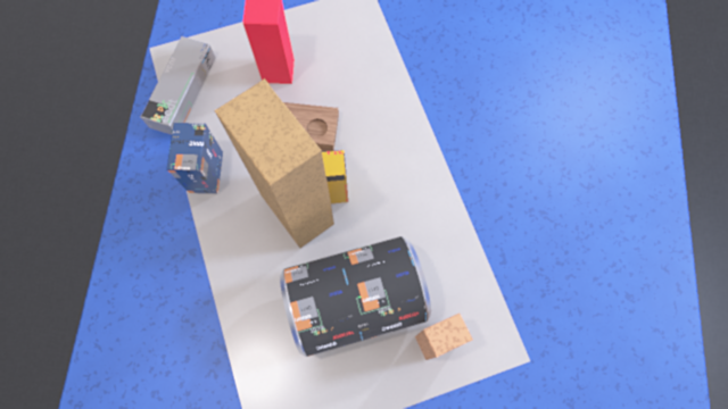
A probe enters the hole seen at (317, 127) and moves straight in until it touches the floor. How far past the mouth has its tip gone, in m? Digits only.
0.005

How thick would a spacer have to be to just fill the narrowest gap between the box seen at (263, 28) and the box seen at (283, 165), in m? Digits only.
0.097

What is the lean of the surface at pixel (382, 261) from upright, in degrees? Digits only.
67

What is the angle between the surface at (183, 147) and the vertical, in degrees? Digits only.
90

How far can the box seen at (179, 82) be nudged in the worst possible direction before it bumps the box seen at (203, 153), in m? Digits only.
0.024

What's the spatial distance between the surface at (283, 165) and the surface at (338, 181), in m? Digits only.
0.119

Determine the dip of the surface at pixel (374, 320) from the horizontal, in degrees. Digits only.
48

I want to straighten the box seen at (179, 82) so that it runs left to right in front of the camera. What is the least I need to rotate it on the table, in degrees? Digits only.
72

